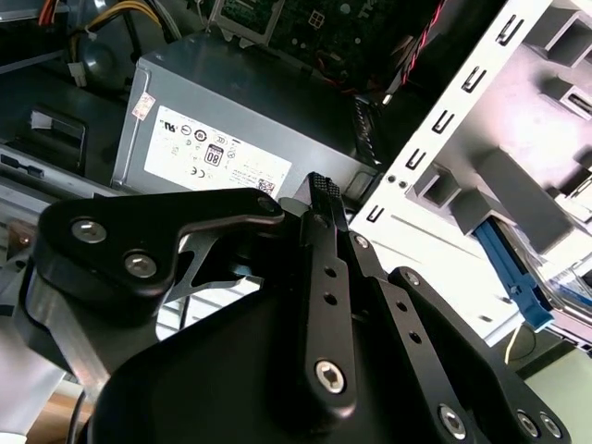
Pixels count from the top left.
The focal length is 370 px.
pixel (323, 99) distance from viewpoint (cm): 27.3
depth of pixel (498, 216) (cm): 35.1
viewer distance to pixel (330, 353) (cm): 6.7
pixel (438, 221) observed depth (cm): 41.3
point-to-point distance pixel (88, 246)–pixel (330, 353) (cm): 5.1
